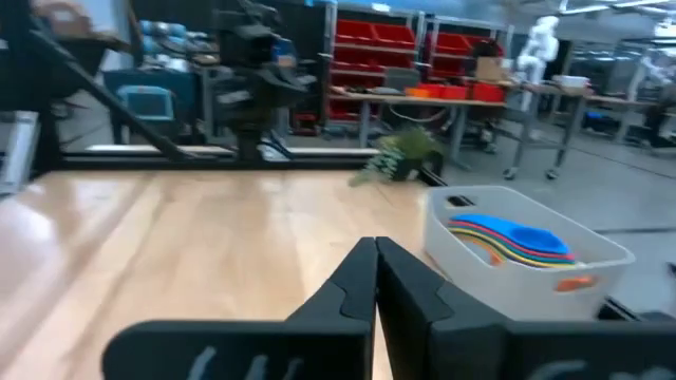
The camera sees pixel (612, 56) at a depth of 4.518 metres.
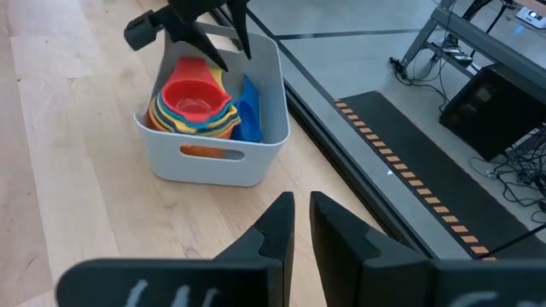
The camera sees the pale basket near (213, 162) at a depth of 0.267 metres.
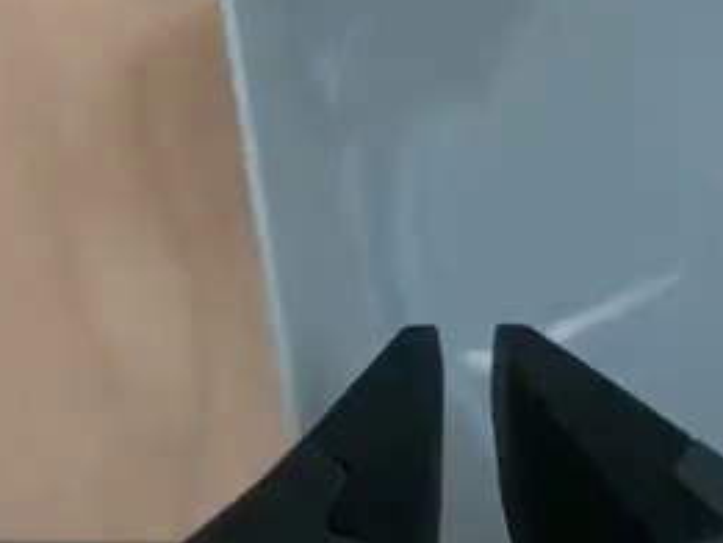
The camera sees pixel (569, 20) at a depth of 0.165 metres.
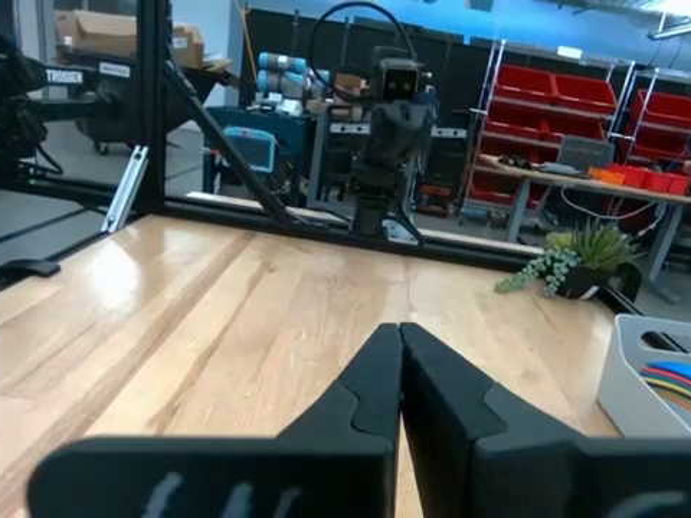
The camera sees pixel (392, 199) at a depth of 0.746 metres.
